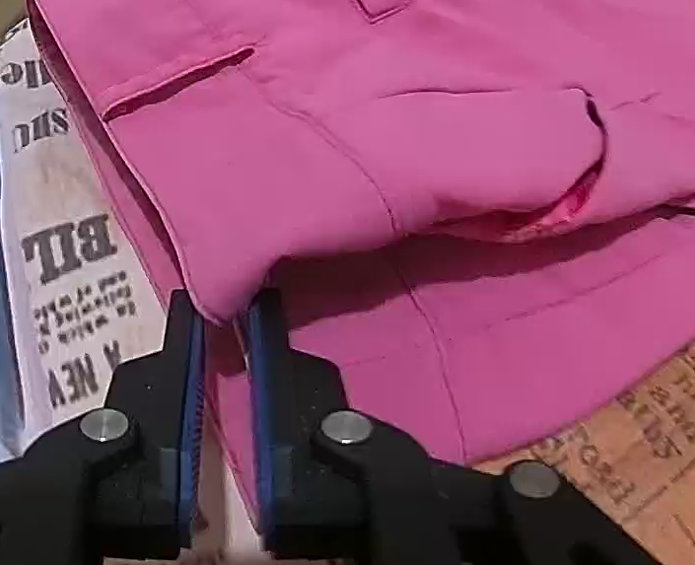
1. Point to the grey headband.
Grey headband not visible.
